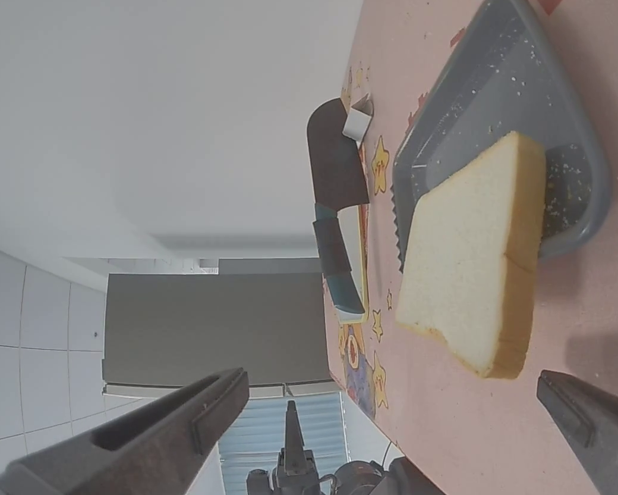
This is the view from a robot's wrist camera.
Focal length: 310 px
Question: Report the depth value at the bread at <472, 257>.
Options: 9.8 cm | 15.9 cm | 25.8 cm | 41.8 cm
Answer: 9.8 cm

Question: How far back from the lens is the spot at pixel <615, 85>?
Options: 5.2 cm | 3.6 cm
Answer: 5.2 cm

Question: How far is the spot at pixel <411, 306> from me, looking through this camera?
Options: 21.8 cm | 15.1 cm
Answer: 15.1 cm

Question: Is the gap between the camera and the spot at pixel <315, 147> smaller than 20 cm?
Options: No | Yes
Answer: No

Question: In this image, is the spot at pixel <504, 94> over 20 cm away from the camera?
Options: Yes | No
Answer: No

